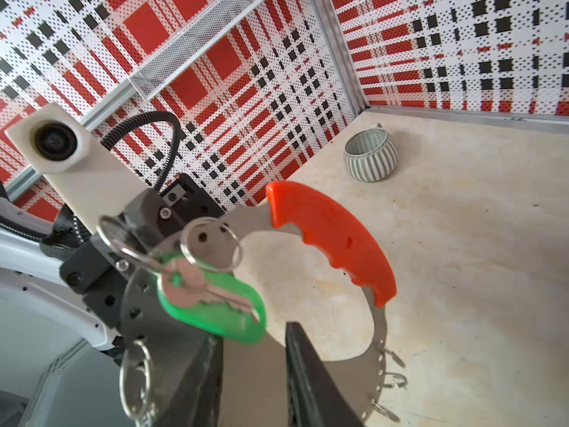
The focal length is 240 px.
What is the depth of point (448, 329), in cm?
29.3
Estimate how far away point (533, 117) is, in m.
0.43
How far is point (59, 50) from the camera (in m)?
0.51
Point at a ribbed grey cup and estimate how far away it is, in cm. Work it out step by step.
Location: (370, 155)
Edge pixels: (359, 132), (380, 179)
Size in the image = sqrt((380 - 359)^2 + (179 - 132)^2) = 51 px
True size: about 10.8 cm
Distance from the camera = focal length * true size / size in the image = 240 * 10.8 / 51 = 50.8 cm
